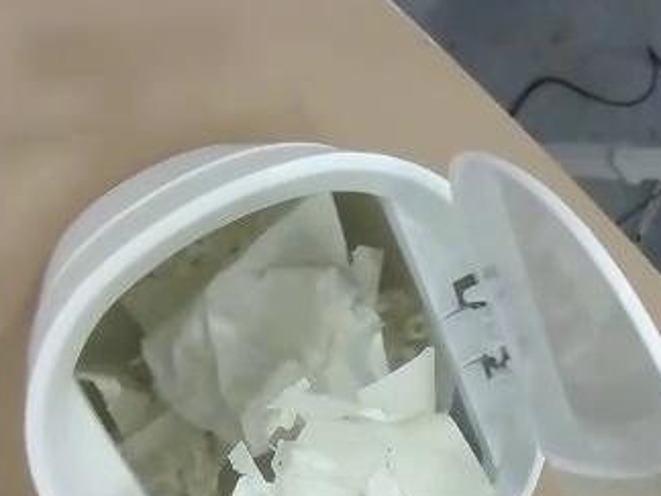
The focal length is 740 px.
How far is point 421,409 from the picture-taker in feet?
0.435

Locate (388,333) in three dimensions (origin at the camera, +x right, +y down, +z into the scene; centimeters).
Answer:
(1.6, 2.4, 21.0)

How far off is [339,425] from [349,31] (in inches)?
8.56

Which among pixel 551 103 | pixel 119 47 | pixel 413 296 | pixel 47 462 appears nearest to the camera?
pixel 47 462

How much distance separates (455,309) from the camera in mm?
194

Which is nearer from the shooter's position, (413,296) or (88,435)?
(88,435)

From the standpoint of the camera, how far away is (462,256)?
18.6 cm

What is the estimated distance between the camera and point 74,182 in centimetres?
27.4

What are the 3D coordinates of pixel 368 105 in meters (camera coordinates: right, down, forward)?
(0.015, -0.061, 0.311)

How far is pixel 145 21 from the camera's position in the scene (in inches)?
10.80

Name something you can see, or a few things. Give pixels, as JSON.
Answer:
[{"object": "white hinged lid", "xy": [594, 407]}]

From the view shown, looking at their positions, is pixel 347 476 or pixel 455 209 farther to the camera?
pixel 455 209

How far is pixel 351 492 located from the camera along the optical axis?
115mm

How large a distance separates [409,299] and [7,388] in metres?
0.170

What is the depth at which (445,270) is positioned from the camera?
0.189 m

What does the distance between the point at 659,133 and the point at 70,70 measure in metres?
1.462

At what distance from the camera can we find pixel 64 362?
153mm

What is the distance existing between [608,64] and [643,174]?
629 mm
